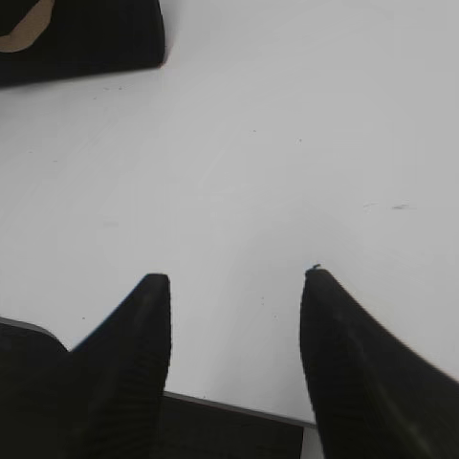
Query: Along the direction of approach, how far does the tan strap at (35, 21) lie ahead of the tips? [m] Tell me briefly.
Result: 0.346 m or so.
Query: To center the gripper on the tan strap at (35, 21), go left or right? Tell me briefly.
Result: Easy: left.
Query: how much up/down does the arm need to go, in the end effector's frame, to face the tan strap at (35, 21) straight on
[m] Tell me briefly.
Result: You need 0.054 m up.
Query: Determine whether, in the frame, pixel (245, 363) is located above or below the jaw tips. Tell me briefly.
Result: Pixel (245, 363) appears below the jaw tips in the frame.
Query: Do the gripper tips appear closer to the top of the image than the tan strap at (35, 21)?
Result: No.
